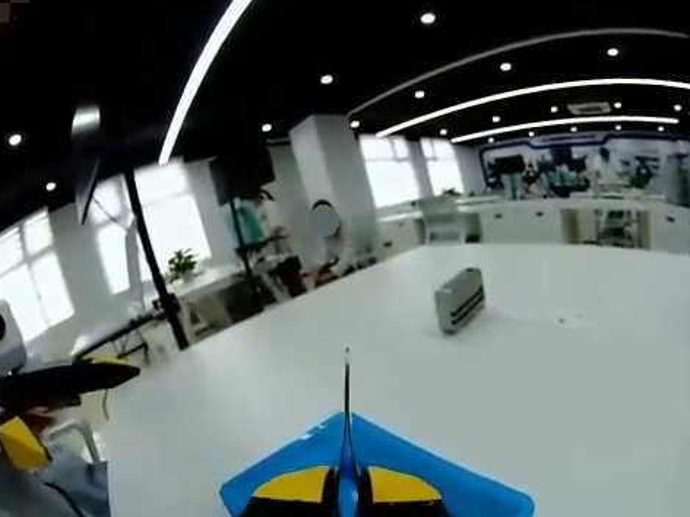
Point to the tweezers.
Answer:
(347, 395)

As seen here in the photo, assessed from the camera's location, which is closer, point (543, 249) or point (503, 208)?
point (543, 249)

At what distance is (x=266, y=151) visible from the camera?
182.5 centimetres

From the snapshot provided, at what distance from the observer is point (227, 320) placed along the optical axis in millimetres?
2840

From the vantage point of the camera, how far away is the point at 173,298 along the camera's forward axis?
81.8 centimetres

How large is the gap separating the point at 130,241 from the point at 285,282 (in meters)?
1.924

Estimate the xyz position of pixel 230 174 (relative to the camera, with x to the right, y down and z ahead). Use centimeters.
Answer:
(-72.2, -56.4, 184.2)

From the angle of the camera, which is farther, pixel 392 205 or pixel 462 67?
pixel 392 205

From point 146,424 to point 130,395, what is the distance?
0.172m

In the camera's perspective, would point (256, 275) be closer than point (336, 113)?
Yes

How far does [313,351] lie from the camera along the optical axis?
48.1 cm

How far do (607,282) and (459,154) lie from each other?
6302mm

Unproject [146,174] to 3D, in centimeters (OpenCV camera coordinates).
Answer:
(-267.3, -129.4, 352.2)

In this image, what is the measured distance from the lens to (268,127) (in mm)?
4290

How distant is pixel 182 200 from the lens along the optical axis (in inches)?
150.56

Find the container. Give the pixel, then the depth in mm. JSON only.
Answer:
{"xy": [458, 497], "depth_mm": 132}

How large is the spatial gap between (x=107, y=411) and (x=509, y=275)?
888 millimetres

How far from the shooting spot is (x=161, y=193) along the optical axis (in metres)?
3.648

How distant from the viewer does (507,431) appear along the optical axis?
0.684 feet
